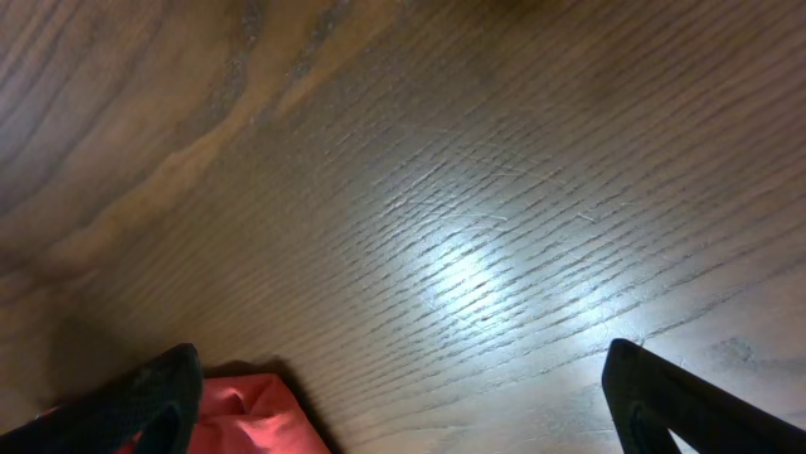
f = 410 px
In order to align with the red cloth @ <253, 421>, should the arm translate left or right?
Going by the photo, left.
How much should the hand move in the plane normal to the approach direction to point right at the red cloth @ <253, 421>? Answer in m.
It's 0.080 meters to the left and 0.117 meters down in the gripper's frame.
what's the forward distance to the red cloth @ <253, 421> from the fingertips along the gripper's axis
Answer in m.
Looks like 0.084 meters.
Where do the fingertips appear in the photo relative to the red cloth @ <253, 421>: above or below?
The fingertips appear above the red cloth @ <253, 421> in the photo.
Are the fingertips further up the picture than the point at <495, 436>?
Yes.
